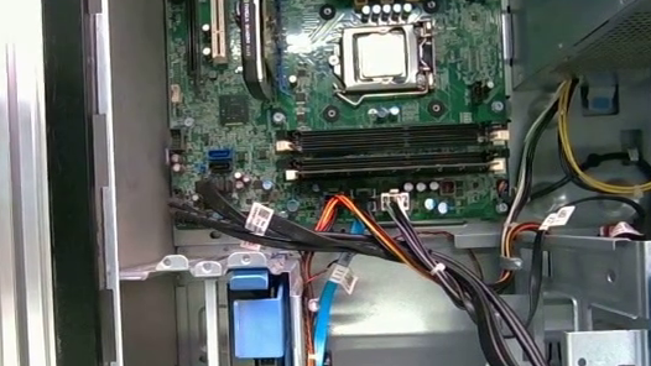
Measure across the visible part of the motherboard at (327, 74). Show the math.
Physical size ≈ 24.3 cm
Edges: (168, 74), (503, 74)
Size in the image = 503 − 168 = 335 px
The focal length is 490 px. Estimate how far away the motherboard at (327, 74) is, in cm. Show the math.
Distance from the camera = focal length × physical size ÷ size in the image = 490 × 24.3 ÷ 335 = 35.5 cm
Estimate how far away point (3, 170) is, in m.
0.39
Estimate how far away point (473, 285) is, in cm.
28.9
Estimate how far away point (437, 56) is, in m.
0.35
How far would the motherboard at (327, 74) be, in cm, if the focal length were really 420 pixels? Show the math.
Distance from the camera = focal length × physical size ÷ size in the image = 420 × 24.3 ÷ 335 = 30.5 cm
